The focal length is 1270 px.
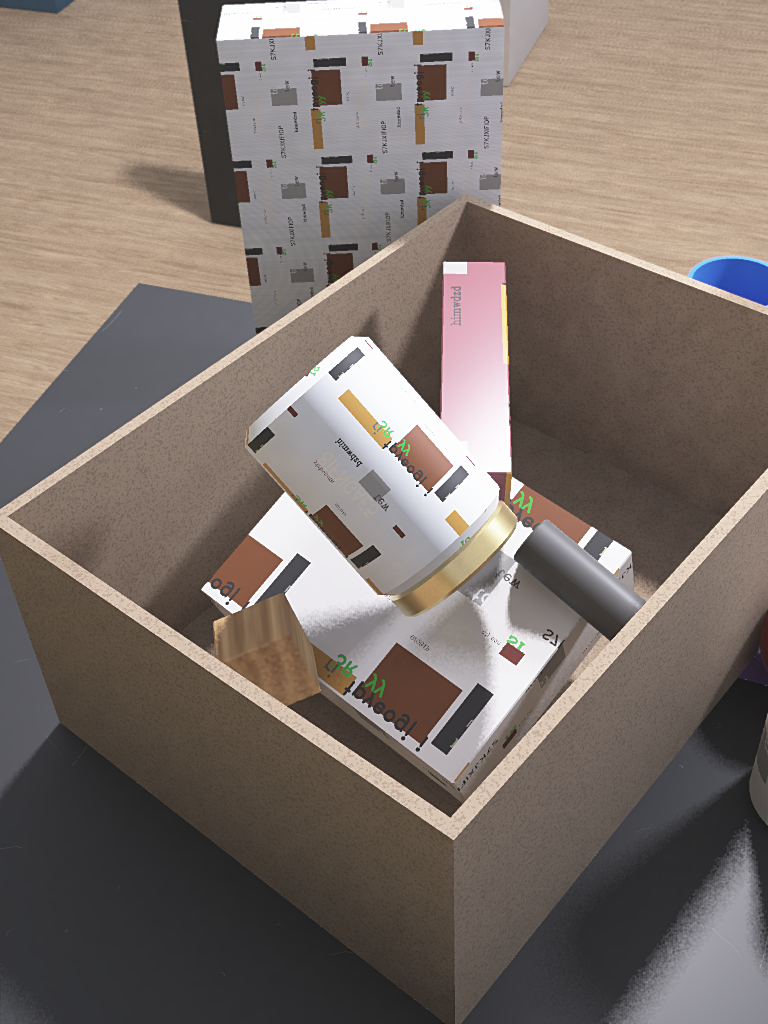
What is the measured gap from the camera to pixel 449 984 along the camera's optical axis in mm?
588

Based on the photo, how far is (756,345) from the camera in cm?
76.3

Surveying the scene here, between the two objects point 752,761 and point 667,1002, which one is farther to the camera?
point 752,761

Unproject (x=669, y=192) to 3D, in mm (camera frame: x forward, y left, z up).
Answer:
(2692, -605, 677)

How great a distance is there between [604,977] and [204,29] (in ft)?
6.967

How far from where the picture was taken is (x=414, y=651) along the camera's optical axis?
68.8 centimetres

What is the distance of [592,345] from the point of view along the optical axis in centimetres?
85.2

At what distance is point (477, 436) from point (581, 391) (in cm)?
20.6

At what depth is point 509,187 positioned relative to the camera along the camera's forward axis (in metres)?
2.735

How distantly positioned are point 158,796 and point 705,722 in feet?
1.047

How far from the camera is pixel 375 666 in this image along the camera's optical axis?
0.689 metres

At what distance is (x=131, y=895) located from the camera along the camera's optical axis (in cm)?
67.8

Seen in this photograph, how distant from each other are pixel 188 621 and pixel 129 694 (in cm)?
15.8

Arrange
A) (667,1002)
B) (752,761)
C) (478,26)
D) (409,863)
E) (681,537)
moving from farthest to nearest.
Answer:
(681,537)
(478,26)
(752,761)
(667,1002)
(409,863)

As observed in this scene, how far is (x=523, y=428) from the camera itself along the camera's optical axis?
36.95 inches

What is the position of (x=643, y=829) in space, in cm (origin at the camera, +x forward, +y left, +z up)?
(69.4, -14.2, -17.3)

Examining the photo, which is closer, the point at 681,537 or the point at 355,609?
the point at 355,609
